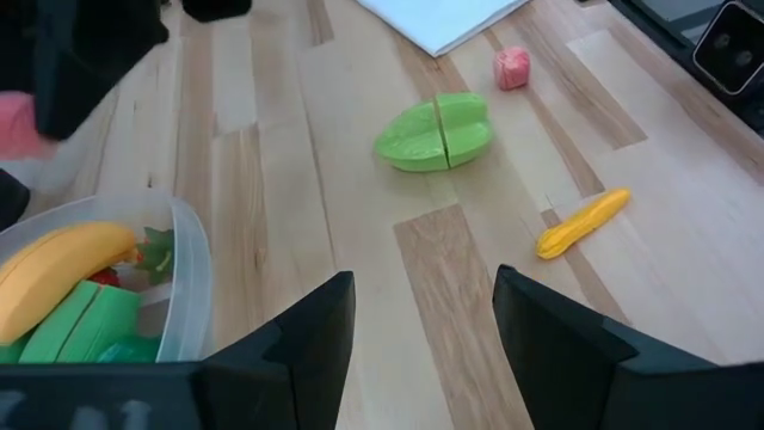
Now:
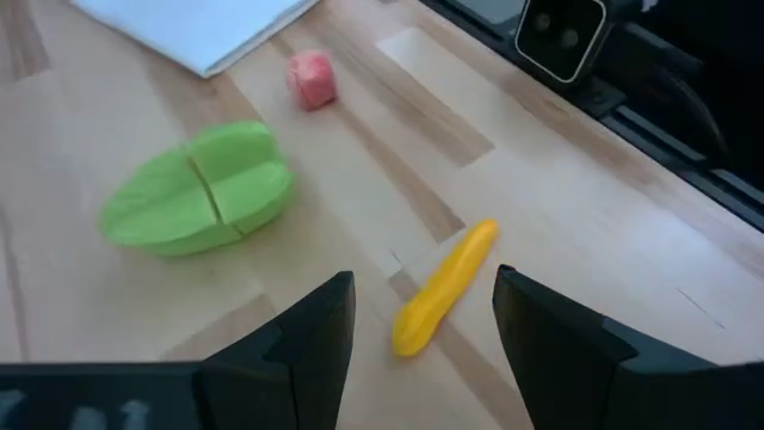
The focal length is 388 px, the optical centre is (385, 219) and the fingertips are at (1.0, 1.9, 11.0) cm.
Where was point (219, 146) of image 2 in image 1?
[456, 107]
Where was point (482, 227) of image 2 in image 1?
[617, 193]
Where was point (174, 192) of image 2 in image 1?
[423, 131]
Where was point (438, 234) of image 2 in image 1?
[584, 192]
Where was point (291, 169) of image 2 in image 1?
[491, 129]
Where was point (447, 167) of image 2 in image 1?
[603, 148]
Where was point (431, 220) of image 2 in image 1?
[581, 181]
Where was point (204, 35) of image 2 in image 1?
[437, 24]
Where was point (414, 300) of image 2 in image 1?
[555, 228]
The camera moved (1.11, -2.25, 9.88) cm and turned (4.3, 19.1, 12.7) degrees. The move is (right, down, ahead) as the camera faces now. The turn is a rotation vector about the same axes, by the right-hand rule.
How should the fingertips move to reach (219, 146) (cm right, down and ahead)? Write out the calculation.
Same point in image 1: (456, 107)
Lens distortion: small
Corrected for the turn = (456, 107) rotated by (-4.3, -19.1, -12.7) degrees = (303, 139)
Disparity in x = 303 - 219 = 84 px
Pixels from centre = 303 - 385 = -82 px
Depth = (focal length × move right - pixels from centre × move ahead) / disparity = (388 × 1.11 - (-82) × 9.88) / 84 = (430.68 - (-810.16)) / 84 = 1240.84 / 84 = 14.8 cm
Right of the camera = (x - centre x) × depth / focal length = (219 - 385) × 14.8 / 388 = -6.3 cm
Down from the camera = (y - centre y) × depth / focal length = (146 - 219) × 14.8 / 388 = -2.8 cm
Offset = (right, down, depth) - fingertips = (-6.3, -2.8, 14.8) - (1.0, 1.9, 11.0) = (-7.3, -4.7, 3.8) cm
Is that point where the fingertips would close? no
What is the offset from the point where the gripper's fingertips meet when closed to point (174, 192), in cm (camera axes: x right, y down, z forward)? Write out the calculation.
Same point in image 1: (423, 131)
Lens distortion: small
Corrected for the turn = (423, 131) rotated by (-4.3, -19.1, -12.7) degrees = (275, 167)
Disparity in x = 275 - 174 = 101 px
Pixels from centre = 275 - 385 = -110 px
Depth = (focal length × move right - pixels from centre × move ahead) / disparity = (388 × 1.11 - (-110) × 9.88) / 101 = (430.68 - (-1086.8)) / 101 = 1517.48 / 101 = 15.0 cm
Right of the camera = (x - centre x) × depth / focal length = (174 - 385) × 15.0 / 388 = -8.2 cm
Down from the camera = (y - centre y) × depth / focal length = (192 - 219) × 15.0 / 388 = -1.0 cm
Offset = (right, down, depth) - fingertips = (-8.2, -1.0, 15.0) - (1.0, 1.9, 11.0) = (-9.2, -2.9, 4.0) cm
Is that point where the fingertips would close? no
